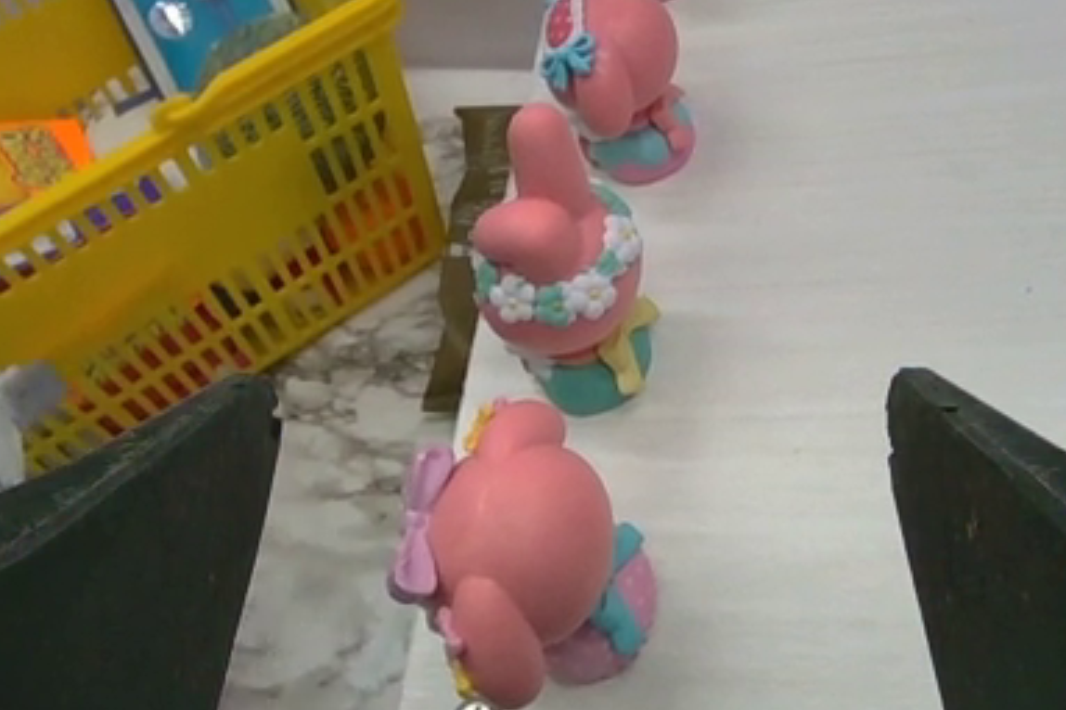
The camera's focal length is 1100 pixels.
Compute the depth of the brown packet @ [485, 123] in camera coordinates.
Roughly 80.4 cm from the viewpoint.
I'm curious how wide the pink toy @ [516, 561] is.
I'd say 4.1 cm.
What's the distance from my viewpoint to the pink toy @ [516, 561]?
20.0 cm.
